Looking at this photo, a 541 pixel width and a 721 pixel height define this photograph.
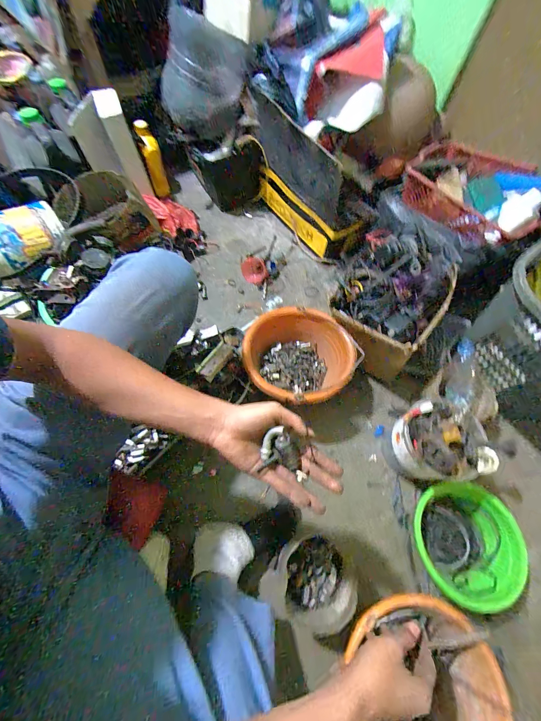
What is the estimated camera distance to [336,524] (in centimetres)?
73.0

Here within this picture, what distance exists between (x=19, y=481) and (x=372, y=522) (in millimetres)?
690

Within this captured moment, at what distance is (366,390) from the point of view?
0.81m

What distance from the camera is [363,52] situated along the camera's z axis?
2.506ft

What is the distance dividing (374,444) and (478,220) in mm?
619

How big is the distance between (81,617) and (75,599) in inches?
0.89

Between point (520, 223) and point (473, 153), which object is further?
point (473, 153)

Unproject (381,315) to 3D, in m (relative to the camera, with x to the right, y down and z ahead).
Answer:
(0.251, -0.102, 0.678)

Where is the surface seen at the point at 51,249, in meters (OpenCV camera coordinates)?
(-0.531, -0.269, 0.729)

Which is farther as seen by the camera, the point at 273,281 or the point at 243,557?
the point at 273,281

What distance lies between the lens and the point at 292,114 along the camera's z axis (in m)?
0.80

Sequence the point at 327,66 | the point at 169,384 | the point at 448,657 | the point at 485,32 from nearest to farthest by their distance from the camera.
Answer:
the point at 169,384 < the point at 448,657 < the point at 327,66 < the point at 485,32

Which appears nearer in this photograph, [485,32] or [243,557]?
[243,557]

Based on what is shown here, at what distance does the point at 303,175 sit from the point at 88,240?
628mm

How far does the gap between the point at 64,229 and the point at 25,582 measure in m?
0.72

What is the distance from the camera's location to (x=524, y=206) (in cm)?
68.9

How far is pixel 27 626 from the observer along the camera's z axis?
35.5 cm

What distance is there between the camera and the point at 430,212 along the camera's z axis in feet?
2.62

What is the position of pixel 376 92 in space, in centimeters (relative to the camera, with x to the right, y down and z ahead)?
(26.0, -65.7, 73.5)

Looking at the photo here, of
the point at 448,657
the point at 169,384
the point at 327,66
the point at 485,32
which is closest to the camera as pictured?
the point at 169,384

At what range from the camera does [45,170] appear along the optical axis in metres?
0.79

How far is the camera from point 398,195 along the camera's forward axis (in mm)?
829

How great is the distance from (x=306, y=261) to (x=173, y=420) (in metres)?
0.82
